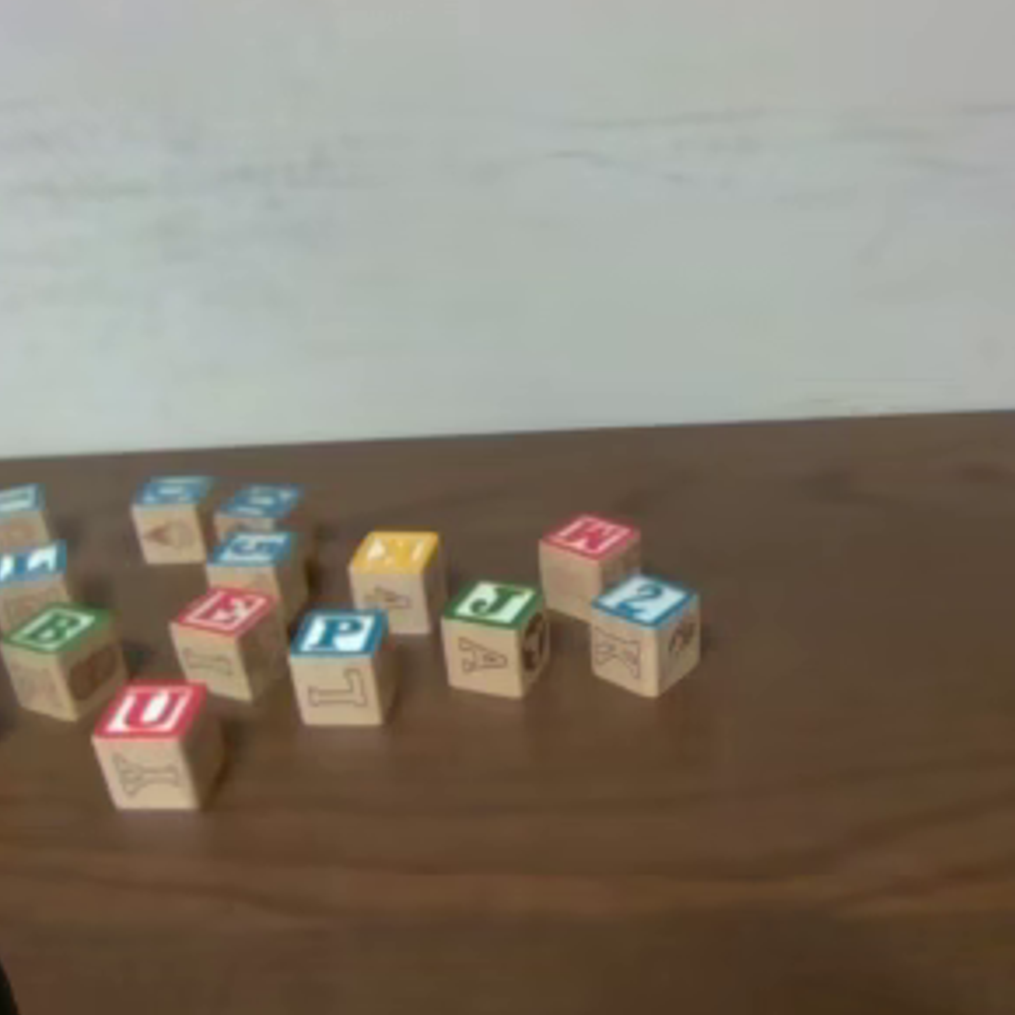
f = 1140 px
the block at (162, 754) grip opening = 0.039 metres
